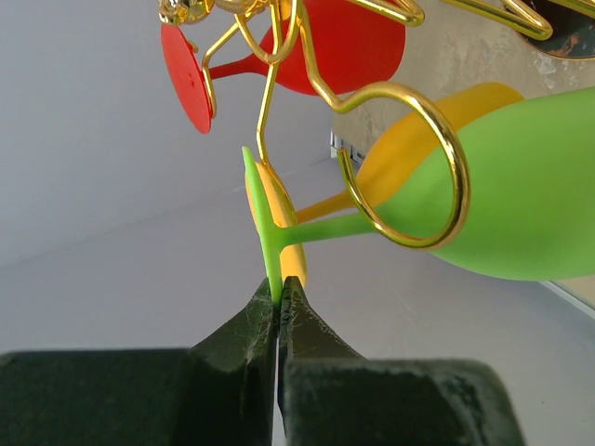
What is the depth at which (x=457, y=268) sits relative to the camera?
19.25 inches

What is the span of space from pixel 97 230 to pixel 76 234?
0.028 m

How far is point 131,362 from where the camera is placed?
0.033 metres

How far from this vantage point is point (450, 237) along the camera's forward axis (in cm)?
10.1

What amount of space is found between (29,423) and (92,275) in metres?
0.552

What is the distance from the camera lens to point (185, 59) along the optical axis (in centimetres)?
22.9

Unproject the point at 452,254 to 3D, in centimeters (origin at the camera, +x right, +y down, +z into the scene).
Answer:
(6.2, 1.2, 14.8)

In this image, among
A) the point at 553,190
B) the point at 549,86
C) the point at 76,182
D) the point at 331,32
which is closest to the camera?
the point at 553,190

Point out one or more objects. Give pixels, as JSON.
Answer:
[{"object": "red glass", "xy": [344, 51]}, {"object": "green wine glass", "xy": [530, 195]}, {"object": "orange glass", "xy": [423, 139]}]

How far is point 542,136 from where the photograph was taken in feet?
0.424

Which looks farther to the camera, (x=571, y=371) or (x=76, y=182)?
(x=76, y=182)

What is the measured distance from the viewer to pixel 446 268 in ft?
1.612

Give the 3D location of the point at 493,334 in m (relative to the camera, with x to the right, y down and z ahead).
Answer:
(0.219, 0.125, 0.410)

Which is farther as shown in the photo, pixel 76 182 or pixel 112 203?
pixel 112 203

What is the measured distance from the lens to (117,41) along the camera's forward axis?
45.1 centimetres

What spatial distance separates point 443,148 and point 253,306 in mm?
69

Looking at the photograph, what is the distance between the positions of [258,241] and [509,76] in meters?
0.379

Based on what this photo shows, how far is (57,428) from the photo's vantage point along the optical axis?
0.029m
